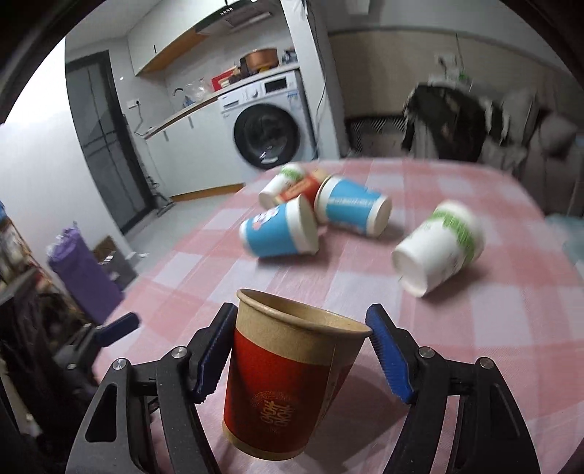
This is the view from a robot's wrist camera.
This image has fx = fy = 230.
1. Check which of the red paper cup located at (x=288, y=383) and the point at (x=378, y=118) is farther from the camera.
The point at (x=378, y=118).
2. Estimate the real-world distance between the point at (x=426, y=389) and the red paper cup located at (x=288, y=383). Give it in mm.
~52 millimetres.
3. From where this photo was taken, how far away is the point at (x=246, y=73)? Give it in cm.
~131.8 centimetres.
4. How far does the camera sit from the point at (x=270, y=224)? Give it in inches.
~10.2 inches.
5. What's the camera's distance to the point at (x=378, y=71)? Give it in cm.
~127.1 centimetres.
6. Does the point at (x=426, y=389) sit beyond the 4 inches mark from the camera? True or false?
False.
